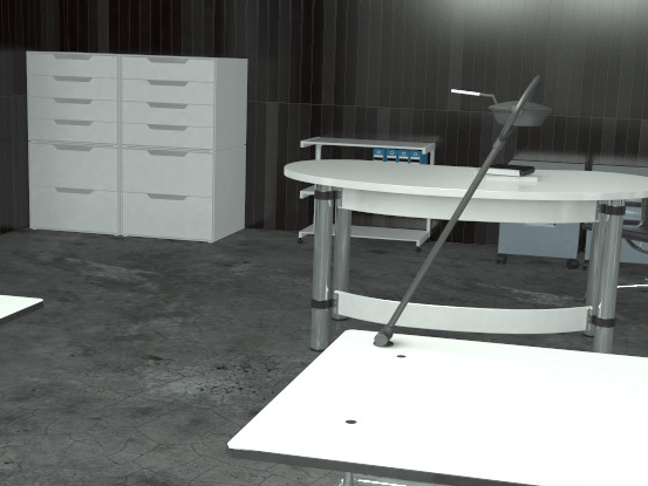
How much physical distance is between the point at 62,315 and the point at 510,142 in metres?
3.17

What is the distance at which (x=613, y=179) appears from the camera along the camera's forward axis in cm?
430

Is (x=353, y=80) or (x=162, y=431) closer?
(x=162, y=431)

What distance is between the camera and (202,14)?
704cm

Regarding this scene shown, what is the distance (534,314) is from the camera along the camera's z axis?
4.03 m

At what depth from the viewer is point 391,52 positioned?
675cm

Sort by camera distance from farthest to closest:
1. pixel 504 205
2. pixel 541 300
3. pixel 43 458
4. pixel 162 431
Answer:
pixel 541 300 > pixel 504 205 > pixel 162 431 > pixel 43 458

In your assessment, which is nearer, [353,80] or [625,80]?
[625,80]

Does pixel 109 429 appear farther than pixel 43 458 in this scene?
Yes

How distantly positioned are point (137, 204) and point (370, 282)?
189cm

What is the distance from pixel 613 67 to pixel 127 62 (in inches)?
120

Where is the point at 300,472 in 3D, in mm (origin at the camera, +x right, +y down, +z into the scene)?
(-68, 678, 3098)

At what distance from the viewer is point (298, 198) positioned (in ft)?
23.3

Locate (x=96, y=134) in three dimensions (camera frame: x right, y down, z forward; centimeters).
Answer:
(-146, -70, 674)

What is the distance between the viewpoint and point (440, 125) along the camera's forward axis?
6.75 metres

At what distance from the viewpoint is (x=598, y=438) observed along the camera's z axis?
159cm

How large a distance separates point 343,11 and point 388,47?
0.38m

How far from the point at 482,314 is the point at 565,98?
9.49 ft

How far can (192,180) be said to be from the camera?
663 cm

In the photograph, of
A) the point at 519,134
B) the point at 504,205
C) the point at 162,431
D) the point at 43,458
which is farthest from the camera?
the point at 519,134

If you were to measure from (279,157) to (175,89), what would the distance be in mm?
904

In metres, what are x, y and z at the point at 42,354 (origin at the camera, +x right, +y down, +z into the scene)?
(-1.11, 0.44, 4.21)

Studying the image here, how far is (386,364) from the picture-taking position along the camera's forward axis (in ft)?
6.37
